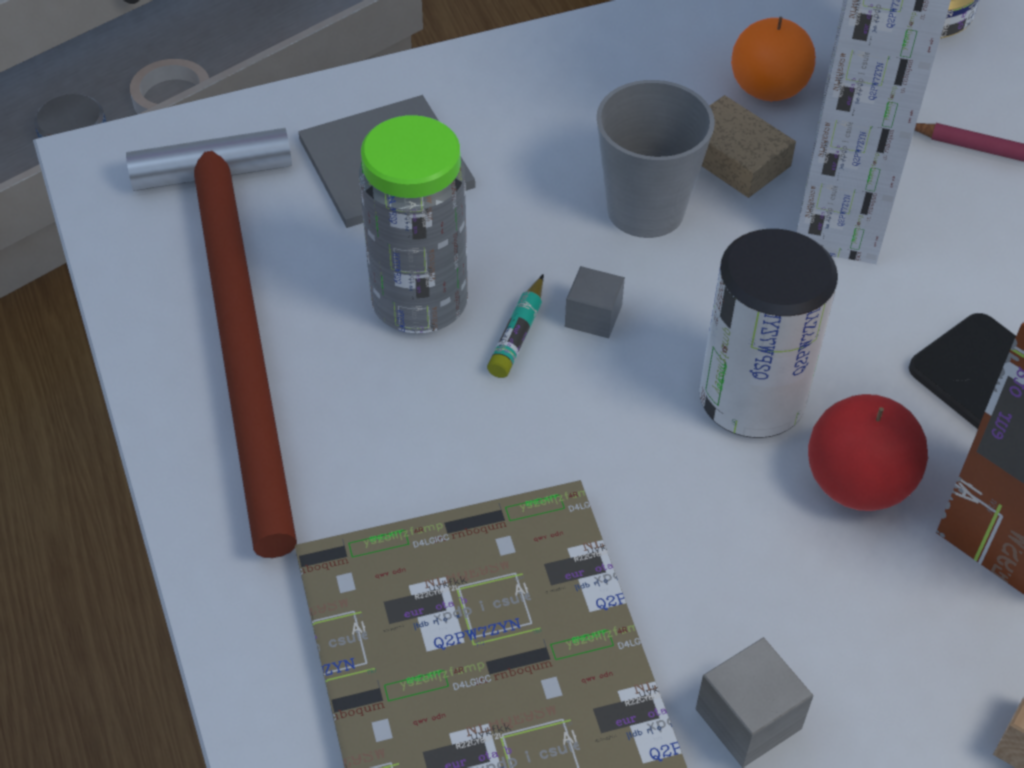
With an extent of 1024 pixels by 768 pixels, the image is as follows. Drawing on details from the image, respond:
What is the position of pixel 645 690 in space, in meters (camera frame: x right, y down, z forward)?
(0.071, 0.163, 0.827)

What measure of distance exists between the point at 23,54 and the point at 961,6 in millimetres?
1052

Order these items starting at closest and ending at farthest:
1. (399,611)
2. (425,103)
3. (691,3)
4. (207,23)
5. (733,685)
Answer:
1. (733,685)
2. (399,611)
3. (425,103)
4. (691,3)
5. (207,23)

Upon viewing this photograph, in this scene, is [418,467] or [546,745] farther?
[418,467]

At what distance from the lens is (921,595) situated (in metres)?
0.879

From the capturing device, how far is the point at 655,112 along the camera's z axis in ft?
3.407

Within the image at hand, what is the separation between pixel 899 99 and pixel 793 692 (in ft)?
1.192

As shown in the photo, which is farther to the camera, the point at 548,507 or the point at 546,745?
the point at 548,507

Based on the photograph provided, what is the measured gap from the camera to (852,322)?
100.5cm

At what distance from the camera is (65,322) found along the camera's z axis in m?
2.049

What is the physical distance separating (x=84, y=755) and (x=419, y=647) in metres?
0.961

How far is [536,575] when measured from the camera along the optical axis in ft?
2.854

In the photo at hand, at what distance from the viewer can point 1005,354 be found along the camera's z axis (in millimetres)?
978

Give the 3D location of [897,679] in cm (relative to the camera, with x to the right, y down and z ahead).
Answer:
(21.0, 16.1, 84.6)

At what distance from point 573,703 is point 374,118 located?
478 millimetres

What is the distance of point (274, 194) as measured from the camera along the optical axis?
42.23 inches

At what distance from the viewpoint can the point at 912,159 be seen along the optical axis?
43.26 inches
